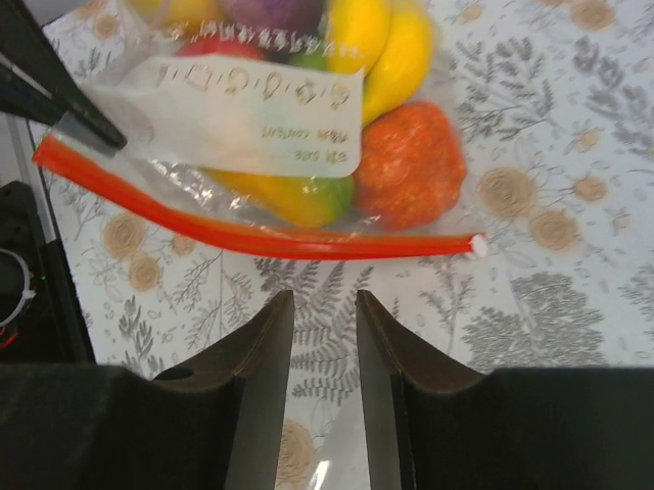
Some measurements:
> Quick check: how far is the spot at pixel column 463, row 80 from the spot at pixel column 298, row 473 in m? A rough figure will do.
It's about 0.31 meters.
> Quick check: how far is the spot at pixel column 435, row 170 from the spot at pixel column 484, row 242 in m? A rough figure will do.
It's about 0.07 meters.
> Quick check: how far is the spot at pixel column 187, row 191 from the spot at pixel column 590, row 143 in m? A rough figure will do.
It's about 0.27 meters.
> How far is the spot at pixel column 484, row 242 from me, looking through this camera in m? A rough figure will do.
Depth: 0.28 meters.
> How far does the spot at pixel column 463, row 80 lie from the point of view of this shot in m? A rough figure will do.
I'd estimate 0.31 meters.
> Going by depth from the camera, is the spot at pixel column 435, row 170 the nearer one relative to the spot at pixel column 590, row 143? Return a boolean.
true
